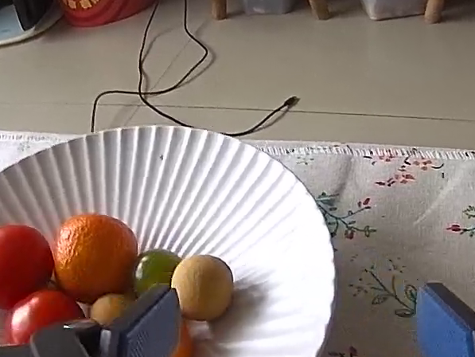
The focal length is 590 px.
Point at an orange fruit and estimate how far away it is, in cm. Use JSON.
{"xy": [96, 250], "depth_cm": 23.2}
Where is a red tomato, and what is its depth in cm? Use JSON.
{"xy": [13, 261], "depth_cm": 22.9}
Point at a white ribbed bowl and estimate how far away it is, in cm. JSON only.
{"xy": [193, 193], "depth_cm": 27.5}
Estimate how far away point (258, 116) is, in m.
0.930
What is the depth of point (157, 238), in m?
0.269
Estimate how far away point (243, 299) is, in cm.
22.9
